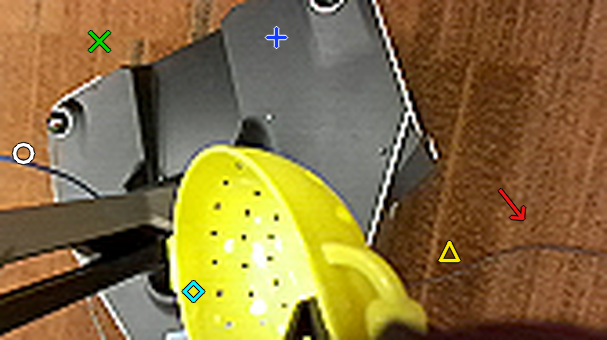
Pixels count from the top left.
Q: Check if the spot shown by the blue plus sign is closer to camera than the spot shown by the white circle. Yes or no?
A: yes
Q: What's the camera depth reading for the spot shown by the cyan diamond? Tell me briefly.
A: Maybe 18.9 cm.
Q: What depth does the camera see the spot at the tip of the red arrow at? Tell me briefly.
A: 62.5 cm.
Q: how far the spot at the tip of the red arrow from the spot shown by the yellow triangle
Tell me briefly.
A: approx 14.6 cm
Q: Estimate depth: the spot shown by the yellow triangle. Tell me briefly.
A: 65.8 cm from the camera.
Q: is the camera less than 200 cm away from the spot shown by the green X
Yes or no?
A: yes
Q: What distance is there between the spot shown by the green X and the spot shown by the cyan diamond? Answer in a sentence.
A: It comes to 99.2 cm.
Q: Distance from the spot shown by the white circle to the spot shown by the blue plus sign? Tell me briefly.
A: Close to 101.5 cm.
